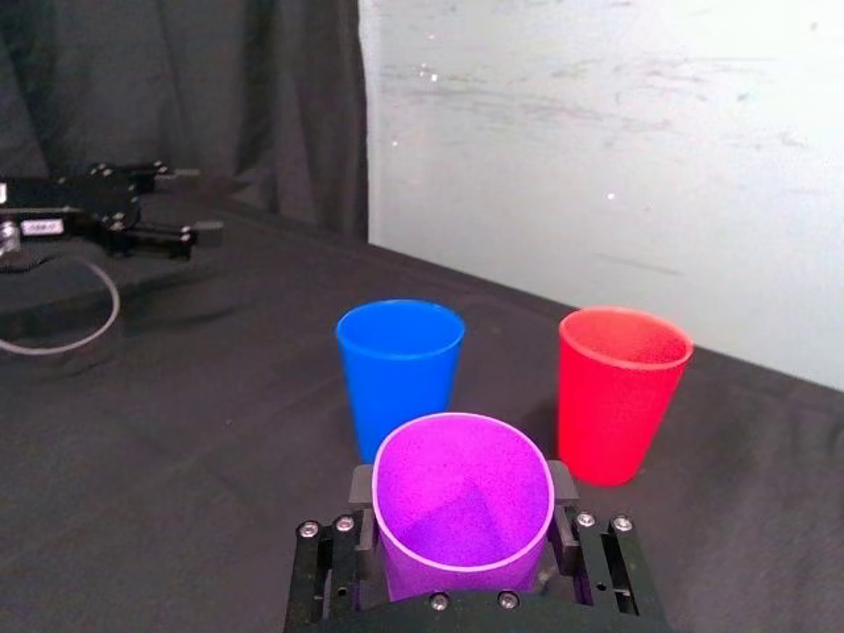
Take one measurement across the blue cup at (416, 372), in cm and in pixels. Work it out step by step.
Physical span ≈ 5.6 cm
Edges: (347, 387), (456, 365)
Span in pixels = √((456 - 347)² + (387 - 365)²) = 111 px
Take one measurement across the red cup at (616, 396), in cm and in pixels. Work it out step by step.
Physical span ≈ 5.3 cm
Edges: (560, 371), (661, 417)
Span in pixels = √((661 - 560)² + (417 - 371)²) = 111 px
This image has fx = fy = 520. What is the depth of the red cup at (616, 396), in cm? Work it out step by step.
Depth = focal length · physical span / span in pixels = 520 · 5.3 / 111 = 24.8 cm
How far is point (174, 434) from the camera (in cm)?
30.8
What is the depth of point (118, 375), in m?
0.361
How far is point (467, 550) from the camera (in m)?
0.198
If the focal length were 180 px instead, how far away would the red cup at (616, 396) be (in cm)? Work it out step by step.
Depth = focal length · physical span / span in pixels = 180 · 5.3 / 111 = 8.6 cm
